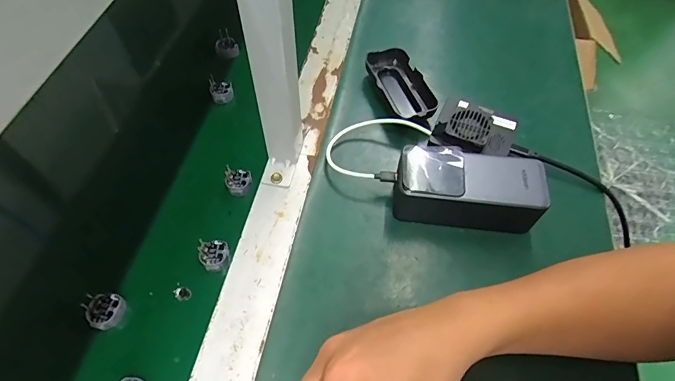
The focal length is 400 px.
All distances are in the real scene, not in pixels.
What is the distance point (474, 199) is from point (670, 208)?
79.4 centimetres

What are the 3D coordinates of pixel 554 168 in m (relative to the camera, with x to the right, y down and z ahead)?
(0.224, -0.022, 0.415)

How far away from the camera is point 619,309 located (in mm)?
268

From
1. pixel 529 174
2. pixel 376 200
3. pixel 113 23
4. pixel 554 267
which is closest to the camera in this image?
pixel 554 267

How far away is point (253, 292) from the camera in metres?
0.350

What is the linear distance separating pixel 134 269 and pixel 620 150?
1055 millimetres

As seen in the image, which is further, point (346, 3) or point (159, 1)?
point (159, 1)

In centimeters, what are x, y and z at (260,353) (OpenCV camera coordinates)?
(-6.2, 13.1, 32.6)

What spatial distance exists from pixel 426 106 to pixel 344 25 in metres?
0.181

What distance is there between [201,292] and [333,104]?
0.248m

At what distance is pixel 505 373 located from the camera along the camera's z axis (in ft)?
1.047

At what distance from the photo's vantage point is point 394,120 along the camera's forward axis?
0.427 m

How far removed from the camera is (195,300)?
35.7 centimetres

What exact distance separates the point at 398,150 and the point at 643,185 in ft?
2.586

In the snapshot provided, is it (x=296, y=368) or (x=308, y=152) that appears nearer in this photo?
(x=296, y=368)

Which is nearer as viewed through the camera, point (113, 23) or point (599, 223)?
point (599, 223)

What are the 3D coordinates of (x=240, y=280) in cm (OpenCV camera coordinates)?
(-8.5, 7.9, 35.6)

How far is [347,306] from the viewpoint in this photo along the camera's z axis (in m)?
0.354

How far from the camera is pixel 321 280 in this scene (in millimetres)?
363

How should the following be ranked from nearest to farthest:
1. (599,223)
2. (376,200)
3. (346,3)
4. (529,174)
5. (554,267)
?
1. (554,267)
2. (529,174)
3. (376,200)
4. (599,223)
5. (346,3)

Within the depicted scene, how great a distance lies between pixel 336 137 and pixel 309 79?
99mm

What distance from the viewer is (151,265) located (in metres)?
0.375

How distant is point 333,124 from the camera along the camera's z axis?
17.51 inches
